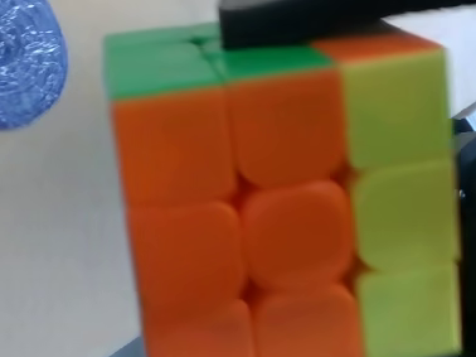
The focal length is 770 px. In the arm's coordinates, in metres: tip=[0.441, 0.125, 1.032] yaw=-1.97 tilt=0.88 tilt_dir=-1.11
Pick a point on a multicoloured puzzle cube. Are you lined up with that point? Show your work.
Multicoloured puzzle cube: pixel (271, 210)
Spot straight below the gripper: (191, 289)
Error right in the picture: about 0.010 m
Error up in the picture: about 0.013 m
Picture right, in the arm's axes = (cos(yaw), sin(yaw)) = (cos(-1.97), sin(-1.97)) = (-0.389, -0.921)
Picture up, in the arm's axes = (-sin(yaw), cos(yaw)) = (0.921, -0.389)
Move = error right * picture right + error up * picture up = 0.010 * (-0.389, -0.921) + 0.013 * (0.921, -0.389) = (0.008, -0.014) m
New position = tip + move = (0.441, 0.125) + (0.008, -0.014) = (0.449, 0.111) m
Distance to move = sqrt(0.008^2 + (-0.014)^2) = 0.016 m
Lined up (within 0.02 m)? 0.016 < 0.02, so yes
